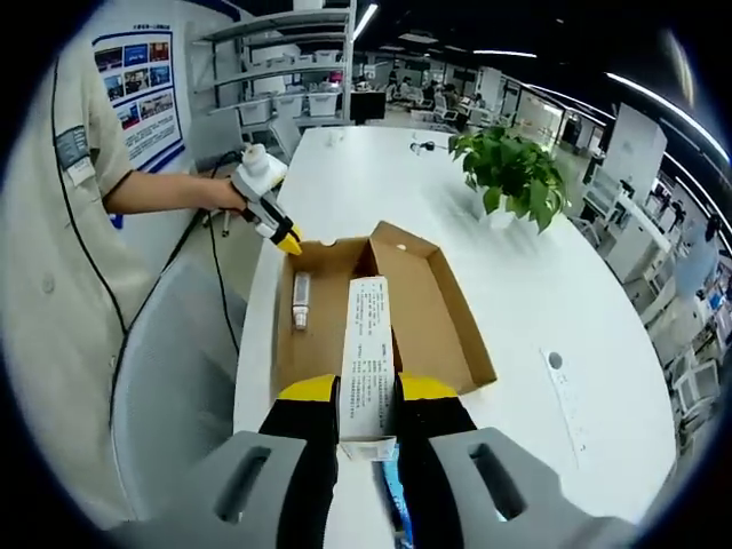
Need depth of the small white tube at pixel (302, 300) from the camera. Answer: 40.9 cm.
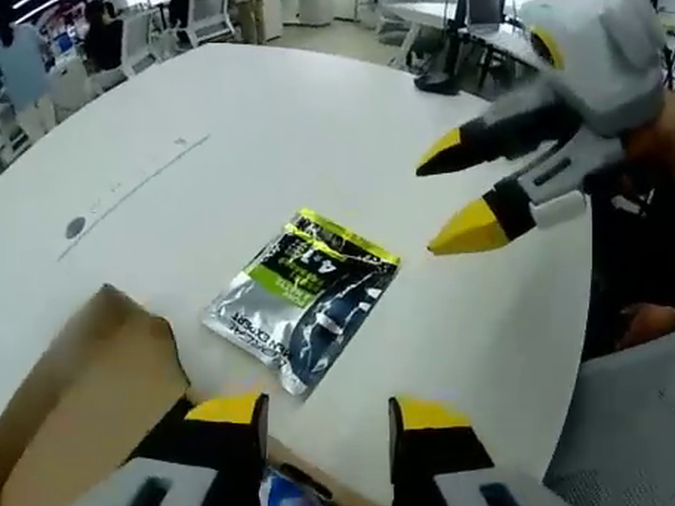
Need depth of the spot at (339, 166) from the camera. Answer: 38.5 cm.
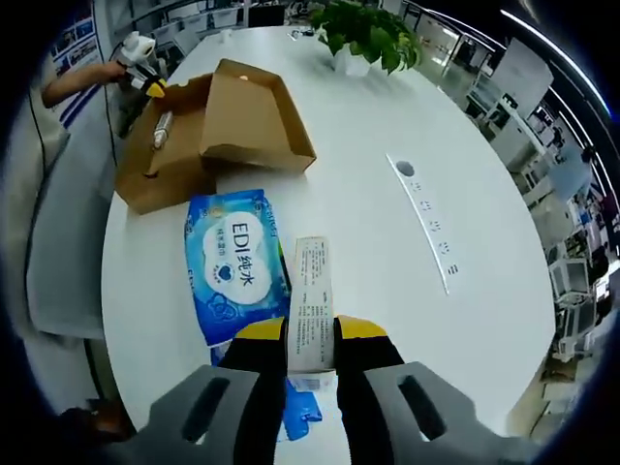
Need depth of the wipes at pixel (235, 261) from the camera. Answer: 21.2 cm.
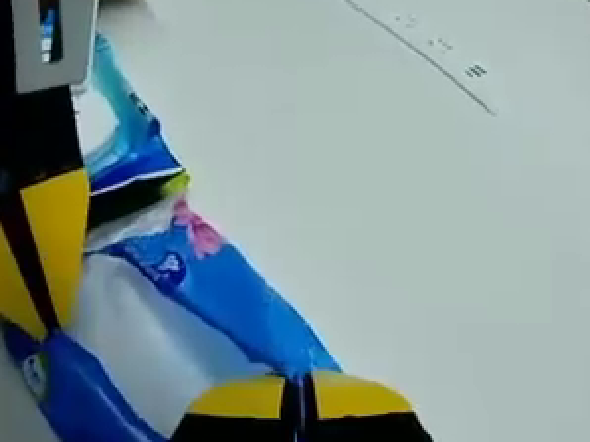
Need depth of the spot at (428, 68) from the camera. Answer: 31.4 cm.
